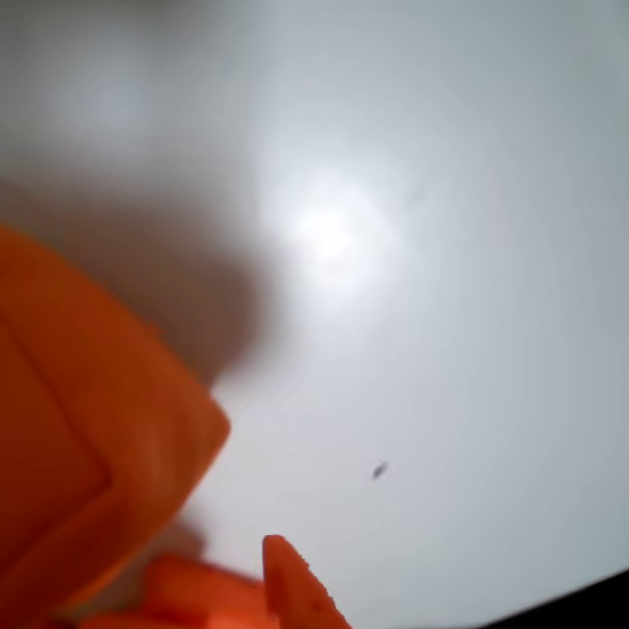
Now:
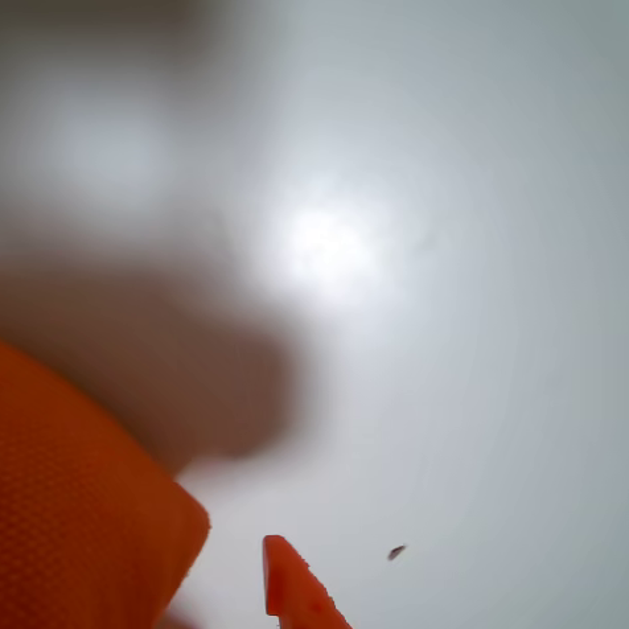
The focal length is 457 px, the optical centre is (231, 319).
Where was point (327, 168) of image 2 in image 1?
[334, 129]
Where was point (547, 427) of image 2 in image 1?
[507, 357]
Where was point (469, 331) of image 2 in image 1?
[444, 270]
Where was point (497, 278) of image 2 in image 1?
[467, 225]
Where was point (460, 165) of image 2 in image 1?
[439, 130]
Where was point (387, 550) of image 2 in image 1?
[370, 470]
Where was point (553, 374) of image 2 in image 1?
[512, 310]
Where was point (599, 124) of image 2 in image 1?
[550, 100]
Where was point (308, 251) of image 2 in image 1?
[316, 198]
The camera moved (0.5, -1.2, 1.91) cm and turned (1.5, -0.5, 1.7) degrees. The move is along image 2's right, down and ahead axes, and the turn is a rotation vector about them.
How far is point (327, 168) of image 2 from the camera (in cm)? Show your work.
Same point in image 1: (334, 129)
Lens distortion: small
Without the rotation = (334, 129) rotated by (-1.5, 0.5, -1.7) degrees = (332, 140)
Disparity in y = 140 - 168 = -28 px
Pixels from centre = 140 - 319 = -179 px
Depth = (focal length × move down - pixels from centre × move ahead) / disparity = (457 × (-1.2) - (-179) × 1.91) / (-28) = (-548.4 - (-341.89)) / (-28) = -206.51 / (-28) = 7.4 cm
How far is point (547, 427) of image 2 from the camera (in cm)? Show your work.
Same point in image 1: (507, 357)
Lens distortion: small
Without the rotation = (507, 357) rotated by (-1.5, 0.5, -1.7) degrees = (514, 361)
Disparity in y = 361 - 427 = -66 px
Pixels from centre = 361 - 319 = 42 px
Depth = (focal length × move down - pixels from centre × move ahead) / disparity = (457 × (-1.2) - 42 × 1.91) / (-66) = (-548.4 - 80.22) / (-66) = -628.62 / (-66) = 9.5 cm
